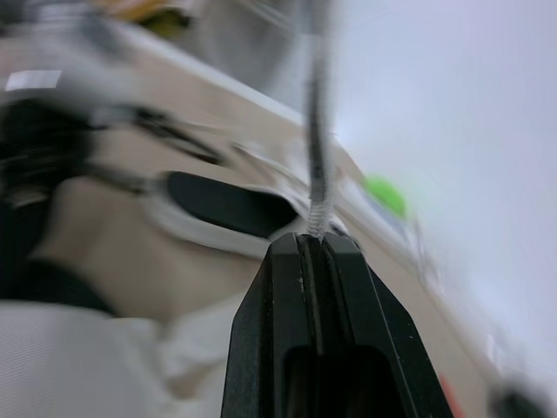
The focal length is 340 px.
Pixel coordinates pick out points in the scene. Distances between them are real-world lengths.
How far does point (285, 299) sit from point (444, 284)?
623mm

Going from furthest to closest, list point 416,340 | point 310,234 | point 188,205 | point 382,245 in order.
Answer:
1. point 382,245
2. point 188,205
3. point 310,234
4. point 416,340

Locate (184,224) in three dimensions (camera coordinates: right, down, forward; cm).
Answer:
(-7.6, 1.0, 27.0)

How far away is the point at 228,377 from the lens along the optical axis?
60 millimetres

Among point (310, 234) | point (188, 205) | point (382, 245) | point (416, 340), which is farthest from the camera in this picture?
point (382, 245)

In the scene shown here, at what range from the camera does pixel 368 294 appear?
0.066m

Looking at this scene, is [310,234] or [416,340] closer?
[416,340]

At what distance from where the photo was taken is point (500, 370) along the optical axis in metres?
0.436

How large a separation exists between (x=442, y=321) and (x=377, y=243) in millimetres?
149

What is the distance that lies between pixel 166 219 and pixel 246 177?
155mm

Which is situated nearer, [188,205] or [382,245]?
[188,205]

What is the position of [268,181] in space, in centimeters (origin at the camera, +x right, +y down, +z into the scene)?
(-1.5, -3.7, 43.0)

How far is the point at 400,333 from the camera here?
0.062 meters

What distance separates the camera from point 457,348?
46.4cm

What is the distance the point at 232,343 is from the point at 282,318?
0.48 inches

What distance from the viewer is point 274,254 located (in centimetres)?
7.6

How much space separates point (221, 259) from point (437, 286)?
41.4cm

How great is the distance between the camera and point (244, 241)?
0.275m

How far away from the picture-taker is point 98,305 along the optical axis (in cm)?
19.7

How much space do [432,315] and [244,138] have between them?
37.7cm

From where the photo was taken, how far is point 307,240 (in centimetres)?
8.4

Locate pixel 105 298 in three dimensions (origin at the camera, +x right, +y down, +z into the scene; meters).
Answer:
(-0.105, 0.052, 0.203)
